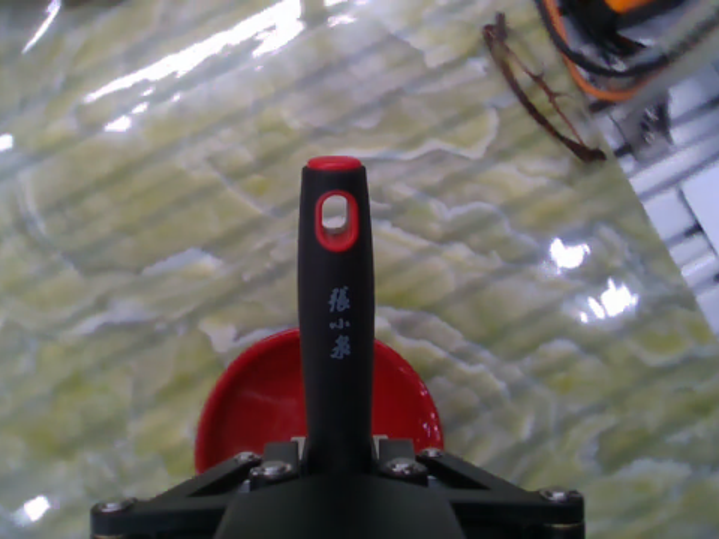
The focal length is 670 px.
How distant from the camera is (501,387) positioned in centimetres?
50.3

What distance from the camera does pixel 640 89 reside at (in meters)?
0.469

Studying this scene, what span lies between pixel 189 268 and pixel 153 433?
123mm

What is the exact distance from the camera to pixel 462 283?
1.669ft

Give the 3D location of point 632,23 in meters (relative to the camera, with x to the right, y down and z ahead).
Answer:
(0.199, -0.180, 0.496)

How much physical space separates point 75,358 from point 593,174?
411mm

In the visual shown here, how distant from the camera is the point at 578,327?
50.8 cm

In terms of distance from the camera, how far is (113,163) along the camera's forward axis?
0.508 metres

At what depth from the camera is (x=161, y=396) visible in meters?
0.496

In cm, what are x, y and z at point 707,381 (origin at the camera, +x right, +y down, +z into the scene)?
(25.8, 8.3, 50.7)

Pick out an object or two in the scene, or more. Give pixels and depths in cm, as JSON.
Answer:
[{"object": "red bowl", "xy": [252, 407], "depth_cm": 47.9}]

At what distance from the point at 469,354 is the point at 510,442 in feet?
0.230

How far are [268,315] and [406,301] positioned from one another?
0.339ft

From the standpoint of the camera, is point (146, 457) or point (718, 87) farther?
point (718, 87)

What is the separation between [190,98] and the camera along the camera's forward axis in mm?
513

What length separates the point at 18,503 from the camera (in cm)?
48.7
